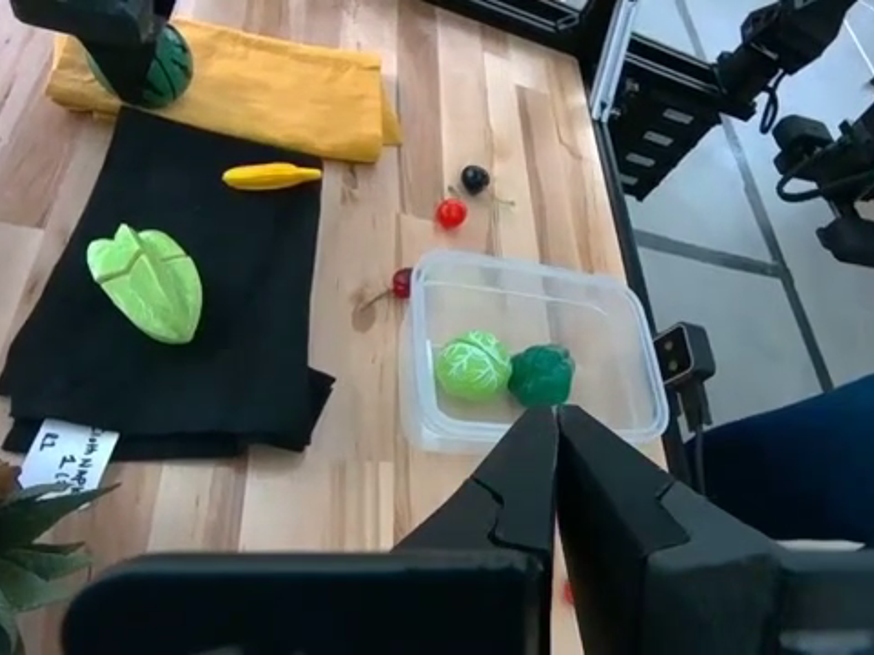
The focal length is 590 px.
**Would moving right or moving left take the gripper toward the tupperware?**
right

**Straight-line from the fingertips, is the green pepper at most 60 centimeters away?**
yes

